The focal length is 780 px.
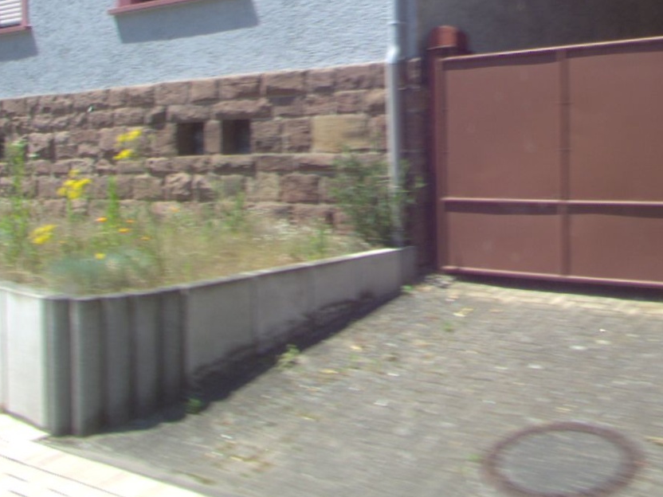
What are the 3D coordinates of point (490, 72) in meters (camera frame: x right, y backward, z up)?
(1.18, -5.64, 1.25)

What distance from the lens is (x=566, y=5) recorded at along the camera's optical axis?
804cm

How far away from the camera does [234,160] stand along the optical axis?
740 centimetres

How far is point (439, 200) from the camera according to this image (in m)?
6.09

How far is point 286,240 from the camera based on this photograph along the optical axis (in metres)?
5.93

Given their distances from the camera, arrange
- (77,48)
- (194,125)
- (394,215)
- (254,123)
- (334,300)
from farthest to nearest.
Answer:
(77,48) > (194,125) > (254,123) > (394,215) > (334,300)

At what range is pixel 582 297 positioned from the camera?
5295mm

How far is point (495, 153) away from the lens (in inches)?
223

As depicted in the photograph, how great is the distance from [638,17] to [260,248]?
21.9ft

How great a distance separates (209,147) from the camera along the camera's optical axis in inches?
298

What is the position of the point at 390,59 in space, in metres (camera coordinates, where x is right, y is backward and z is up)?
(0.46, -6.07, 1.43)

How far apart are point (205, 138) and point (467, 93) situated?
316cm

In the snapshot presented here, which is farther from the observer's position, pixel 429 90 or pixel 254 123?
pixel 254 123

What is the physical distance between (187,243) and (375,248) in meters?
1.37

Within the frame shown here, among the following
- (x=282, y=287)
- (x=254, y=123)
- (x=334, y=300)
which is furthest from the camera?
(x=254, y=123)

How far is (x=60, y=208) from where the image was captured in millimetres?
9228

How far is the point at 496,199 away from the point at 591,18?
4053 mm

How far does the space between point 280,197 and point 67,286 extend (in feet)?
8.97

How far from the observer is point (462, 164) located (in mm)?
5868

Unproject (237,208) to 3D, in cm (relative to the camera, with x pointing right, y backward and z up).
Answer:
(-74, -645, 32)

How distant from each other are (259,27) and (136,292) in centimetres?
331

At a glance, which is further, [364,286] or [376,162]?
[376,162]

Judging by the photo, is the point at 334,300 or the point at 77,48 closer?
the point at 334,300
